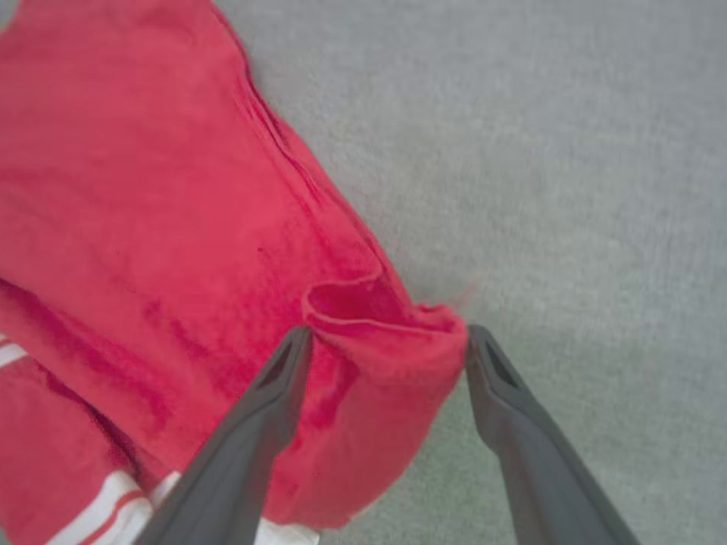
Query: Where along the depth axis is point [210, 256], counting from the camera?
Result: 165 millimeters.
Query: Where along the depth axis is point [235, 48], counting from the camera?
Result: 186 millimeters.
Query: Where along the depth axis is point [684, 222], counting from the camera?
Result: 157 millimeters.
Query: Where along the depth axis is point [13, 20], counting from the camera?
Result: 204 millimeters.
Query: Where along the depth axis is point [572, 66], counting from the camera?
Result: 180 millimeters.
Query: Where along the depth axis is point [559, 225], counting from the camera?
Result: 162 millimeters.
